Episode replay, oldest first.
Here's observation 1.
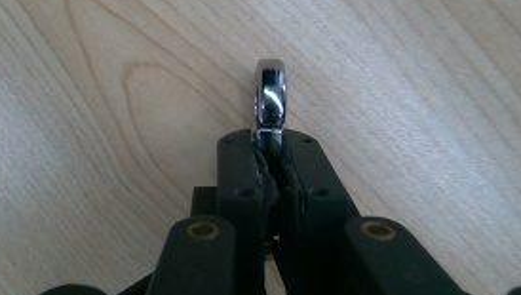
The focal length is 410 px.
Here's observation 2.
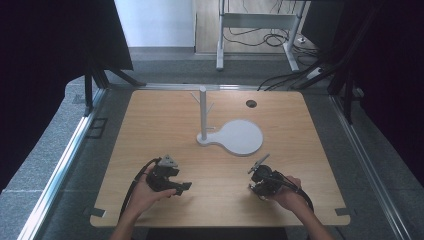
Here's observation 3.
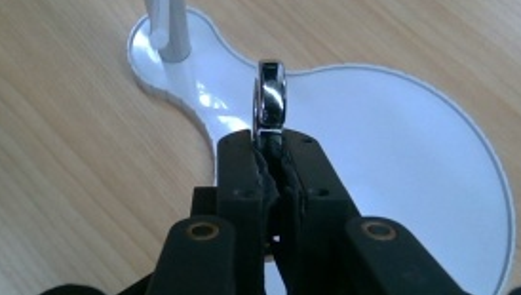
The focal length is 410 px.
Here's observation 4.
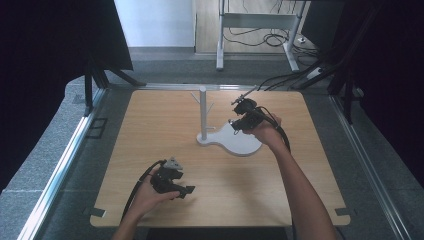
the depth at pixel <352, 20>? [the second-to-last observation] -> 281 millimetres
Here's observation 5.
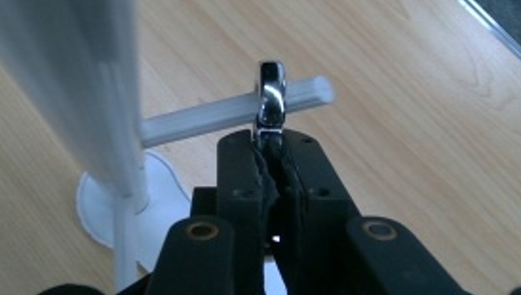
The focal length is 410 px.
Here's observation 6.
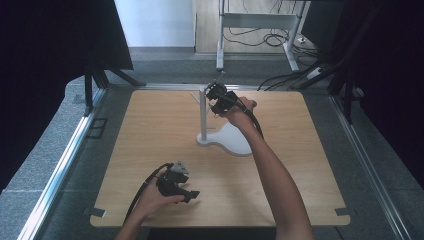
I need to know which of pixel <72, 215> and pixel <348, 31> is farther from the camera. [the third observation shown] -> pixel <348, 31>
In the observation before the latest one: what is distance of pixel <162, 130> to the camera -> 112 millimetres
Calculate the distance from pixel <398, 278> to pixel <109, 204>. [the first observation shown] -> 79 millimetres
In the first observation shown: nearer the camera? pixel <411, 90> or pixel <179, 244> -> pixel <179, 244>
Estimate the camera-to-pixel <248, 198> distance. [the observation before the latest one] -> 80 millimetres
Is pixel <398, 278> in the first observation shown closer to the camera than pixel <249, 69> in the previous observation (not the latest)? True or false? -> true
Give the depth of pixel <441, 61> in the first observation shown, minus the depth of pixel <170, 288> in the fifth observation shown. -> 57 millimetres
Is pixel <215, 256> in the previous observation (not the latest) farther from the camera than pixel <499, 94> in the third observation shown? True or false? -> false
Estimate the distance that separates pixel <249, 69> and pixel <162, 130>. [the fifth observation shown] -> 174 millimetres
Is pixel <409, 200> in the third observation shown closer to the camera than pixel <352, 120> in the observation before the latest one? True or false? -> true
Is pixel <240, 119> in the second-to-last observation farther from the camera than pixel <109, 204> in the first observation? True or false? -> false
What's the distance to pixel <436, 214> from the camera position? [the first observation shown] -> 118 millimetres
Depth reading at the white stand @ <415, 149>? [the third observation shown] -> 248 millimetres
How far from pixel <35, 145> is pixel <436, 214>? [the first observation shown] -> 113 millimetres
